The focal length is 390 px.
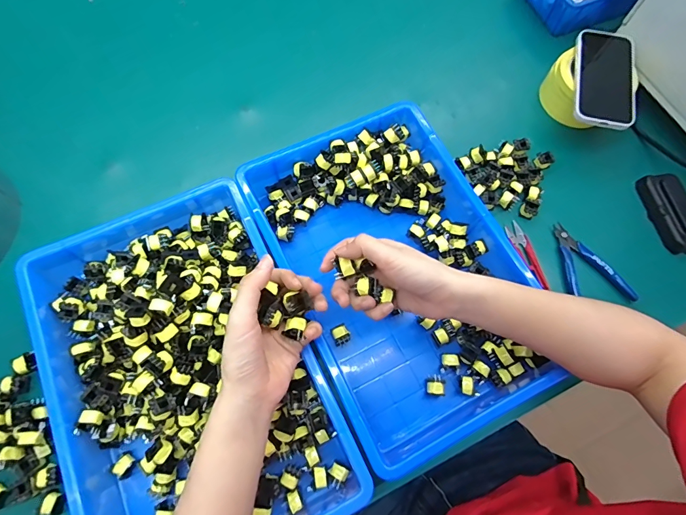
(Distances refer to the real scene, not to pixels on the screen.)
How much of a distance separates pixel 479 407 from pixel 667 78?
0.491 metres

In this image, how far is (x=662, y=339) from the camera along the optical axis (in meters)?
0.344

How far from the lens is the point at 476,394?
423 millimetres

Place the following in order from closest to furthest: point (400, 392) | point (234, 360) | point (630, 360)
1. point (234, 360)
2. point (630, 360)
3. point (400, 392)

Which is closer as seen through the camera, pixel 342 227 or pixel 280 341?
pixel 280 341

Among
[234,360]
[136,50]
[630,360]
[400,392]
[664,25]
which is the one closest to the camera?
[234,360]

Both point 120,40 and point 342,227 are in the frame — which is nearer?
point 342,227

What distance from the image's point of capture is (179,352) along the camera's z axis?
14.63 inches

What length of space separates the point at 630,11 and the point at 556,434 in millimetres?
1043

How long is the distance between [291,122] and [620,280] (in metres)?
0.475

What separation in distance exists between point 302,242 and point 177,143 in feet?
0.752

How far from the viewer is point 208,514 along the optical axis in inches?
11.10

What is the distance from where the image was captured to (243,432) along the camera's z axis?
30.1 cm

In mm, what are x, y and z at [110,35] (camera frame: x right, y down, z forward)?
(-349, -333, 580)

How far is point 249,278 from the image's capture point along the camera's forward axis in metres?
0.310

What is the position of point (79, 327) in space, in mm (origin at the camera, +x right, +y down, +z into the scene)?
(-278, 73, 408)

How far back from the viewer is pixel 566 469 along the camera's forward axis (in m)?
0.488

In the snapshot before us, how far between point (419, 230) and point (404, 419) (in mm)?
219

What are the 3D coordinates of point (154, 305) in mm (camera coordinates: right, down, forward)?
(-171, 43, 351)

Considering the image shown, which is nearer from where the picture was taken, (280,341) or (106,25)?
(280,341)

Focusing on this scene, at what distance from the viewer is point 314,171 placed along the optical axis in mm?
480

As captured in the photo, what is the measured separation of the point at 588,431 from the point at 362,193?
3.400ft

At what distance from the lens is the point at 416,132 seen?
0.502 m
